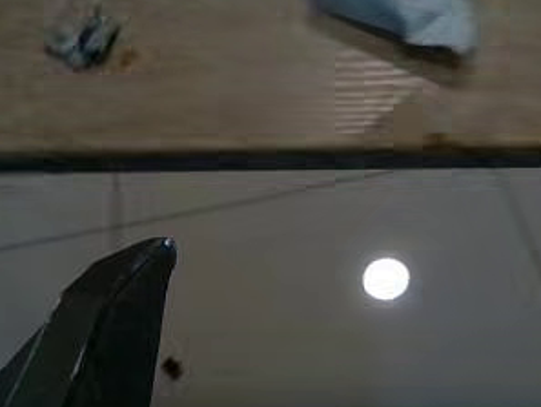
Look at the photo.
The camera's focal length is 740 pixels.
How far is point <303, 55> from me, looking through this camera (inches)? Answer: 8.4 in
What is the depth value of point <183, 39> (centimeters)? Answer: 22.3 cm
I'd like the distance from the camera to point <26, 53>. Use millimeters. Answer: 228 mm
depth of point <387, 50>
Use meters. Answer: 0.211 m
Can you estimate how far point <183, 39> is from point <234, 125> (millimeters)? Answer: 39 mm
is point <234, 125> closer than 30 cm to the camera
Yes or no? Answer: yes
